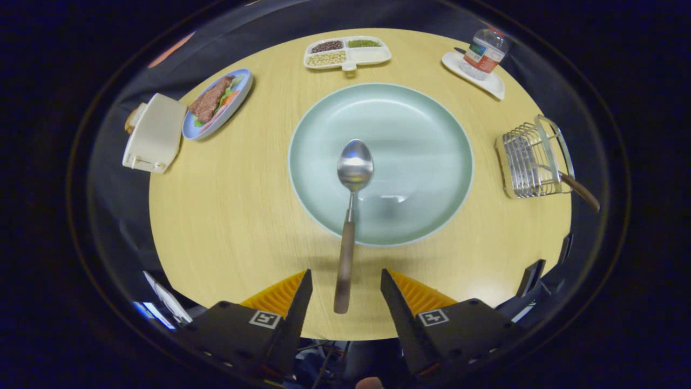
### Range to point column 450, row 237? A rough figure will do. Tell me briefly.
I'd estimate 7 in.

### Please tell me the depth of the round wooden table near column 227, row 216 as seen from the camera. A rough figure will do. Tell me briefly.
I'd say 8 in.

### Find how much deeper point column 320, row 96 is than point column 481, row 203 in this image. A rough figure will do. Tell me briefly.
Close to 2 in.

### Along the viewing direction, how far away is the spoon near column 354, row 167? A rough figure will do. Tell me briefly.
About 7 in.

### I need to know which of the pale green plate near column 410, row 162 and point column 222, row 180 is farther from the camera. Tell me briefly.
Point column 222, row 180 lies farther out.

